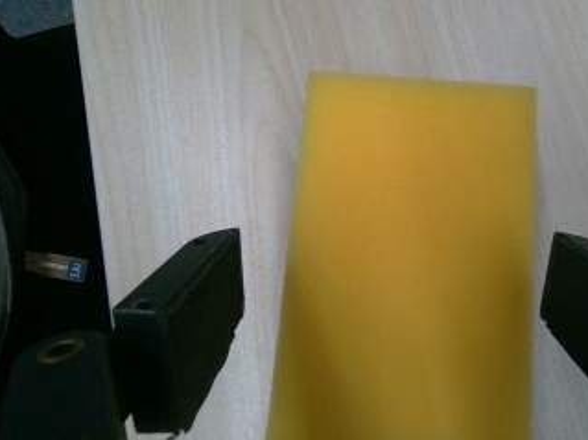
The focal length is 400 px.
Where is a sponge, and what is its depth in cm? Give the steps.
Position in the image: (404, 354)
Edge pixels: (287, 257), (531, 261)
Span in the image = √((531 − 287)² + (261 − 257)²) = 244 px
Real span ≈ 6.7 cm
Depth = focal length × real span ÷ span in the image = 400 × 6.7 ÷ 244 = 11.0 cm
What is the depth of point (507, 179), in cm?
11.2
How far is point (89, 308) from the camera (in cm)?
24.0
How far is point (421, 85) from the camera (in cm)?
11.8
